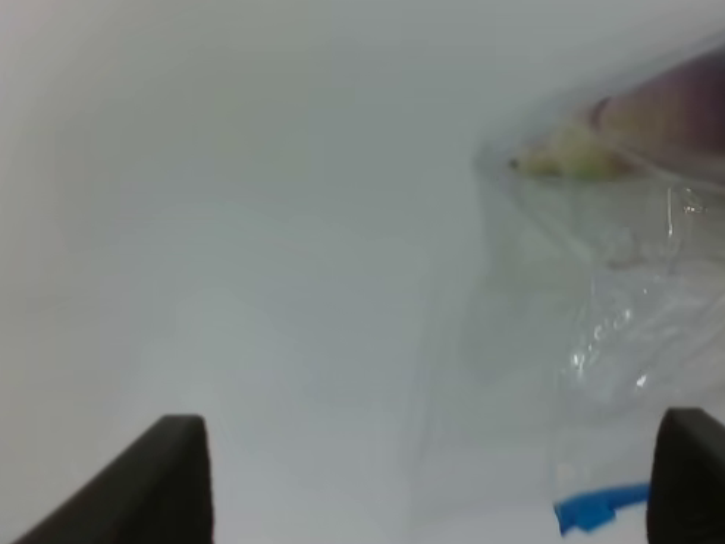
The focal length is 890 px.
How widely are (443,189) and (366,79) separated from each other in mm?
66

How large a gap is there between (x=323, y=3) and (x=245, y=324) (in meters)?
0.156

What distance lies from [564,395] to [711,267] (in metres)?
0.070

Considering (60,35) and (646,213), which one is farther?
(60,35)

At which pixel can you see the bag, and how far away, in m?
[668,296], 0.324 m

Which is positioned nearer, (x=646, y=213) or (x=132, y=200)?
(x=646, y=213)

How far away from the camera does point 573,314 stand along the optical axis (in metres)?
0.337

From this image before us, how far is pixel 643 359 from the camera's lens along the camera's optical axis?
0.326 m

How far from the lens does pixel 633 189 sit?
0.330 m

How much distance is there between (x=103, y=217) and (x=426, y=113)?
0.495 ft

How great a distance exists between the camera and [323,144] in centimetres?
38.9

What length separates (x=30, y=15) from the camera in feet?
1.495

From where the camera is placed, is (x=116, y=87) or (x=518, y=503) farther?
(x=116, y=87)

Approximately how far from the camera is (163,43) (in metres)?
0.429

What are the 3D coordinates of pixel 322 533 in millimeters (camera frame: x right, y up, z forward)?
(-15, -97, 336)

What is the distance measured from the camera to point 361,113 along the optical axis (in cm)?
39.0

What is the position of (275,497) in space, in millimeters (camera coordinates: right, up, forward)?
(-33, -86, 344)

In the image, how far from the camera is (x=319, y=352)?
1.178 feet
